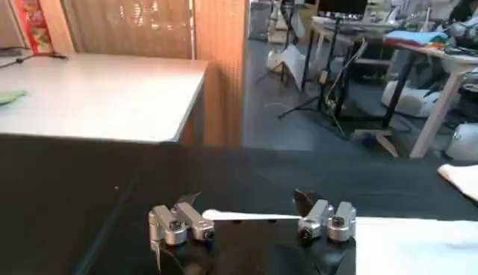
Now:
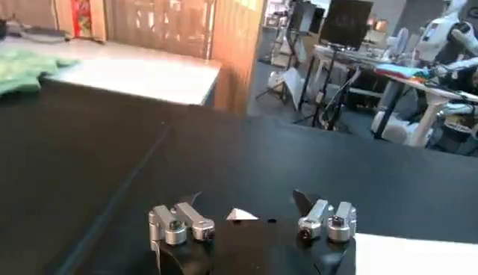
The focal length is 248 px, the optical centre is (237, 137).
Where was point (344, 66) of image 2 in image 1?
[348, 38]
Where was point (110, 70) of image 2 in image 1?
[65, 100]
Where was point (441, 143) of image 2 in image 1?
[459, 108]
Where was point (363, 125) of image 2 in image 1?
[372, 99]
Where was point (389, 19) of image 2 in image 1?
out of view
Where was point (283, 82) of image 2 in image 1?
[282, 62]
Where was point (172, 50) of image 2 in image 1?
[151, 53]
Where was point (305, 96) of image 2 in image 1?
[307, 74]
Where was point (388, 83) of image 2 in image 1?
[395, 48]
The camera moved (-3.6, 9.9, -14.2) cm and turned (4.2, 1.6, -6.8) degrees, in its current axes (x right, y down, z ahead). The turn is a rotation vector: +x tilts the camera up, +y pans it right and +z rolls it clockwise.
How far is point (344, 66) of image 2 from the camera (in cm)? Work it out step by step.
In image 1: (348, 38)
Lens distortion: small
With the camera's turn undone = (348, 38) rotated by (-4.2, -1.6, 6.8) degrees = (347, 72)
Disparity in y = 72 - 66 = 6 px, too small to triangulate
Estimated depth ≈ 222.4 cm
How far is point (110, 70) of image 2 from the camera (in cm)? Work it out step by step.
In image 1: (65, 100)
Lens distortion: small
With the camera's turn undone = (65, 100) rotated by (-4.2, -1.6, 6.8) degrees = (61, 97)
Disparity in x = 61 - 110 = -49 px
Pixels from centre = 61 - 237 = -176 px
Depth = (focal length · move right - pixels from centre · move ahead) / disparity = (248 · (-3.6) - (-176) · (-14.2)) / (-49) = (-892.8 - 2499.2) / (-49) = -3392 / (-49) = 69.2 cm
